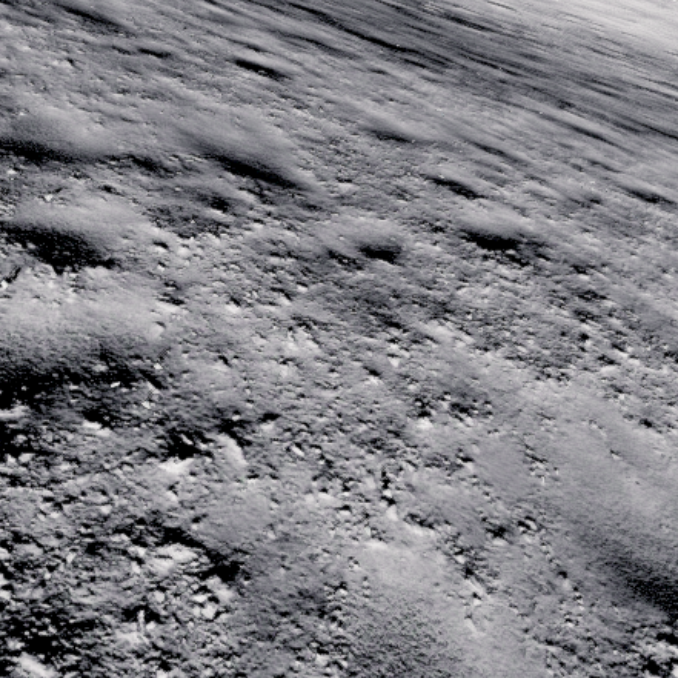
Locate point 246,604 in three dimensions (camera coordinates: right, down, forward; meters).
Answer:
(-0.34, 0.92, 1.81)

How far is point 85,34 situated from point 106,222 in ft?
12.9

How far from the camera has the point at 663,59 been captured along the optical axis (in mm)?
24582

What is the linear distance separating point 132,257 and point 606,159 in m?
8.38

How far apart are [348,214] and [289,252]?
0.93 meters

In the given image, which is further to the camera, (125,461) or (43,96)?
(43,96)

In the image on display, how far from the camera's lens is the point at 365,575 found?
2.06 metres

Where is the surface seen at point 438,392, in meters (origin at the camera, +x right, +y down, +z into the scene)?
(0.55, 0.29, 2.95)

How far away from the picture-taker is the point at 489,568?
229 cm

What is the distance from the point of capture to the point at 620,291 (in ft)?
15.7

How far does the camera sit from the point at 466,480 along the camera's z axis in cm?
258

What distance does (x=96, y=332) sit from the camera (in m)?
2.35

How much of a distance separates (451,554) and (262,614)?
2.84 feet

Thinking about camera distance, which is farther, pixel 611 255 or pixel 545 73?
pixel 545 73

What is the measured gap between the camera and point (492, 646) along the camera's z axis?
207 centimetres

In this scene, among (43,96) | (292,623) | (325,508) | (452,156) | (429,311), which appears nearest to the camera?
(292,623)

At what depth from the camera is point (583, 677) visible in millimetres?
2126

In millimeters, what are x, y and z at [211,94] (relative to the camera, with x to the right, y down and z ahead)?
(-1419, -2724, 5073)

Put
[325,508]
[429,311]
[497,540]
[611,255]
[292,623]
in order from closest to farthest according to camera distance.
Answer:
[292,623] → [325,508] → [497,540] → [429,311] → [611,255]

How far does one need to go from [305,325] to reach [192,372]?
2.61 feet

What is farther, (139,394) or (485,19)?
(485,19)

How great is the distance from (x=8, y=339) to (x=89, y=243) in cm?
86

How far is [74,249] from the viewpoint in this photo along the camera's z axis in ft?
8.83
